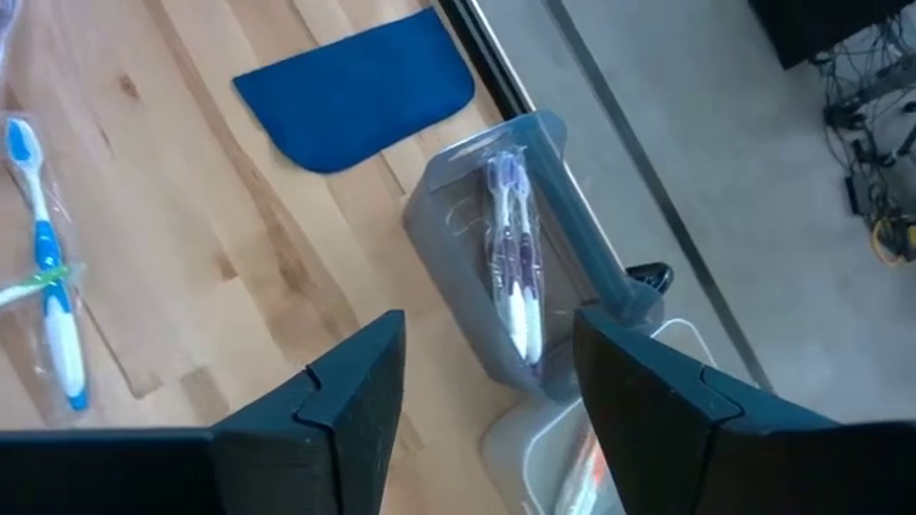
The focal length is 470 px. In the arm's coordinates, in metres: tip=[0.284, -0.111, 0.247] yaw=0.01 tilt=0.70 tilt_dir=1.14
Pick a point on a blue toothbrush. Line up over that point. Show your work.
Blue toothbrush: at (60, 332)
Going straight down, the gripper lands at: (349, 362)
Gap right in the image ≈ -0.175 m
Gap up in the image ≈ 0.014 m
Image right, in the arm's axes = (cos(yaw), sin(yaw)) = (cos(0.01), sin(0.01)) = (1.000, 0.010)
Image up, in the arm's axes = (-sin(yaw), cos(yaw)) = (-0.010, 1.000)
Move = gap right × image right + gap up × image up = -0.175 × (1.000, 0.010) + 0.014 × (-0.010, 1.000) = (-0.175, 0.012) m
Goal = tip + move = (0.284, -0.111) + (-0.175, 0.012) = (0.109, -0.099) m
Length of the move = √((-0.175)² + 0.012²) = 0.175 m
Lined up before moving (within 0.02 m)? 0.175 ≥ 0.02, so no
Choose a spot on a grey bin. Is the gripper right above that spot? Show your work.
Grey bin: at (473, 228)
Going straight down, the gripper lands at: (349, 362)
Gap right in the image ≈ 0.097 m
Gap up in the image ≈ 0.115 m
Image right, in the arm's axes = (cos(yaw), sin(yaw)) = (cos(0.01), sin(0.01)) = (1.000, 0.010)
Image up, in the arm's axes = (-sin(yaw), cos(yaw)) = (-0.010, 1.000)
Move = gap right × image right + gap up × image up = 0.097 × (1.000, 0.010) + 0.115 × (-0.010, 1.000) = (0.096, 0.116) m
Goal = tip + move = (0.284, -0.111) + (0.096, 0.116) = (0.380, 0.005) m
Length of the move = √(0.096² + 0.116²) = 0.151 m
Lined up (within 0.02 m)? 0.151 ≥ 0.02, so no
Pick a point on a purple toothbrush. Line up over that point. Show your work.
Purple toothbrush: at (510, 265)
Going straight down, the gripper lands at: (349, 362)
Gap right in the image ≈ 0.118 m
Gap up in the image ≈ 0.078 m
Image right, in the arm's axes = (cos(yaw), sin(yaw)) = (cos(0.01), sin(0.01)) = (1.000, 0.010)
Image up, in the arm's axes = (-sin(yaw), cos(yaw)) = (-0.010, 1.000)
Move = gap right × image right + gap up × image up = 0.118 × (1.000, 0.010) + 0.078 × (-0.010, 1.000) = (0.117, 0.079) m
Goal = tip + move = (0.284, -0.111) + (0.117, 0.079) = (0.401, -0.032) m
Length of the move = √(0.117² + 0.079²) = 0.141 m
Lined up before moving (within 0.02 m)? 0.141 ≥ 0.02, so no
